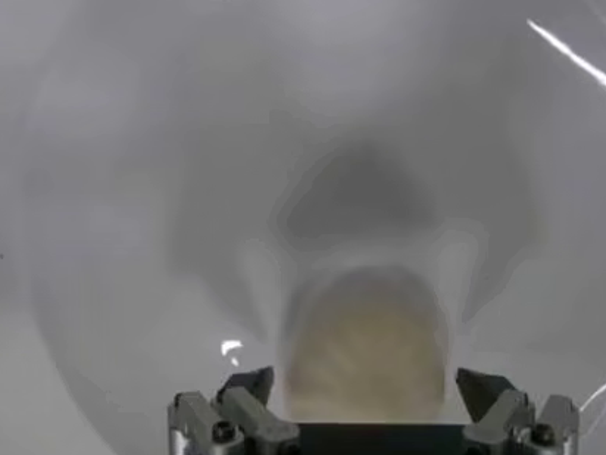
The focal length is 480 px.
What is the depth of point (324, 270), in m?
0.251
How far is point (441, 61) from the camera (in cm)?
24.4
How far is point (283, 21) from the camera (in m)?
0.235
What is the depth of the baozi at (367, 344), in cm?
25.6
